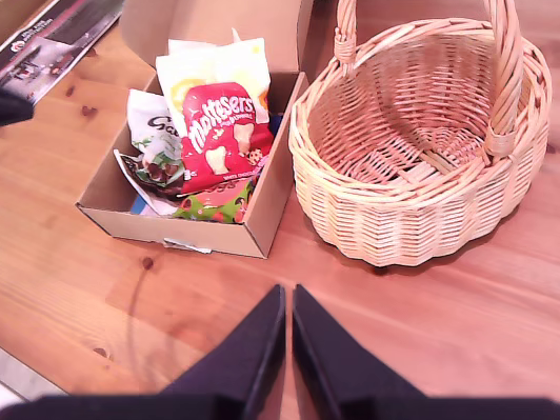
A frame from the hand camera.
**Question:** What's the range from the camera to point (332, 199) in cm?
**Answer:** around 37.1 centimetres

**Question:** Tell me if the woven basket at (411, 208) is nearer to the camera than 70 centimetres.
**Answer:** yep

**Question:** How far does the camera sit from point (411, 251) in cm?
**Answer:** around 38.3 centimetres

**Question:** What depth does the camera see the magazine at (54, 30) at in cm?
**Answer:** around 86.9 centimetres

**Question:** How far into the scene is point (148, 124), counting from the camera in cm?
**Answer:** around 55.6 centimetres

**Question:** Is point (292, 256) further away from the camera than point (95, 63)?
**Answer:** nope

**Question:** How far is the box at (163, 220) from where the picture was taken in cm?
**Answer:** around 46.8 centimetres

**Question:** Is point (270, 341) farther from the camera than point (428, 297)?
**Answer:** nope

